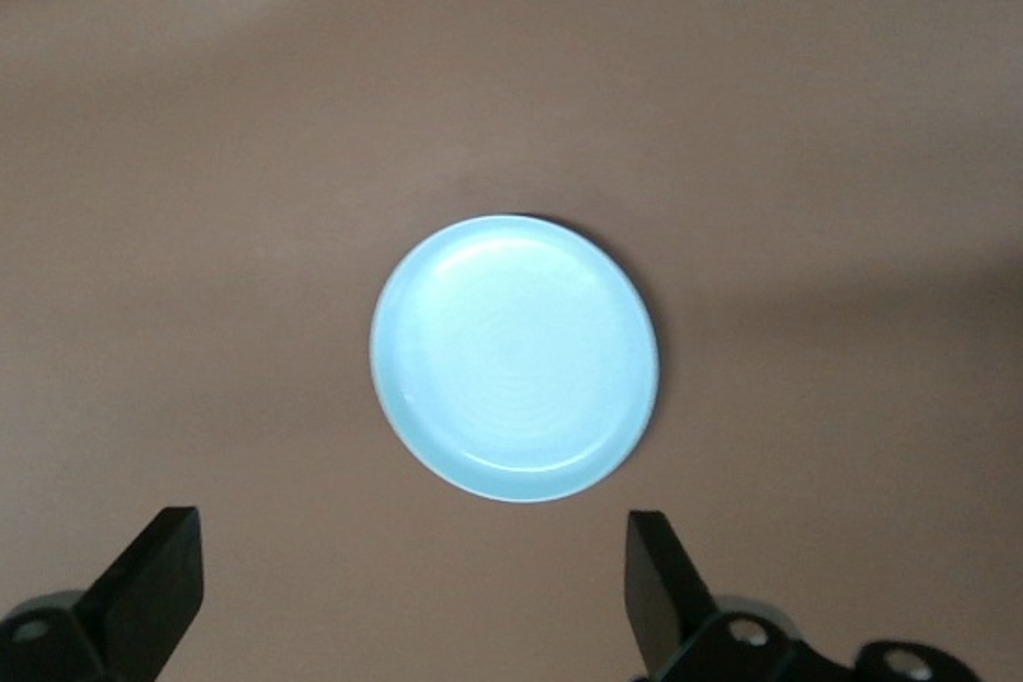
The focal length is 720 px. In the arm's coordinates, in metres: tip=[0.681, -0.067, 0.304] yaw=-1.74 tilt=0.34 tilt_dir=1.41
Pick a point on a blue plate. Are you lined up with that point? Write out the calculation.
Blue plate: at (517, 366)
Going straight down, the gripper lands at: (602, 333)
Gap right in the picture ≈ -0.055 m
Gap up in the picture ≈ -0.024 m
Picture right, in the arm's axes = (cos(yaw), sin(yaw)) = (cos(-1.74), sin(-1.74)) = (-0.168, -0.986)
Picture up, in the arm's axes = (-sin(yaw), cos(yaw)) = (0.986, -0.168)
Move = gap right × picture right + gap up × picture up = -0.055 × (-0.168, -0.986) + (-0.024) × (0.986, -0.168) = (-0.014, 0.058) m
Goal = tip + move = (0.681, -0.067) + (-0.014, 0.058) = (0.667, -0.009) m
Length of the move = √((-0.014)² + 0.058²) = 0.060 m
Lined up (within 0.02 m)? 0.060 ≥ 0.02, so no
